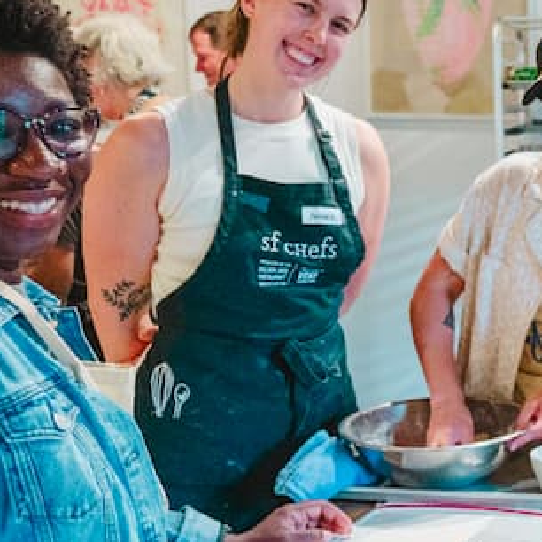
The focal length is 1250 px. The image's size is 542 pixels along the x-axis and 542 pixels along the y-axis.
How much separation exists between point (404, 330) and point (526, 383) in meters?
3.00

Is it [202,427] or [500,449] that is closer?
[500,449]

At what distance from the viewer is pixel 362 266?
104 inches

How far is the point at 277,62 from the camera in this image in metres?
2.35

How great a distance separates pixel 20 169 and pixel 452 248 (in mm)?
1428

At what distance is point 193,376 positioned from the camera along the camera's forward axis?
2277 mm

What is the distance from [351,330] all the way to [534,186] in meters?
2.98

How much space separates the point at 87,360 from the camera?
1.85m

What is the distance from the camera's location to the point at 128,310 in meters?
2.42

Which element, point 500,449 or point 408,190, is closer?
point 500,449

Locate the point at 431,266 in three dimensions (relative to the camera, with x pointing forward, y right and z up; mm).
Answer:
(2544, 325, 8)

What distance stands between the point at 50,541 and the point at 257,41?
1.39 metres

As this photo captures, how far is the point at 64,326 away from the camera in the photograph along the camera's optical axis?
1495mm

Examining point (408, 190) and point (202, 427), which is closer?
point (202, 427)

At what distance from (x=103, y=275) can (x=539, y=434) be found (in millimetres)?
892

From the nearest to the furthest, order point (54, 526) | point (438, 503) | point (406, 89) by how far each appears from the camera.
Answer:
point (54, 526) < point (438, 503) < point (406, 89)

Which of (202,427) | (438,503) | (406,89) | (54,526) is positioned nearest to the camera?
(54,526)

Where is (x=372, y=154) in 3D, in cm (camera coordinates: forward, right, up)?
(255, 21, 23)

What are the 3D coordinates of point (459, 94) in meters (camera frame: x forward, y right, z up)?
(5.07, 0.75, 0.70)

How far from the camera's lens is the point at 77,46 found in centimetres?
136

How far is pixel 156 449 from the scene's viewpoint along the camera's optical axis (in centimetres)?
229

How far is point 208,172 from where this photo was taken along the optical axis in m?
2.32

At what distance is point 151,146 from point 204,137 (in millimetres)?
102
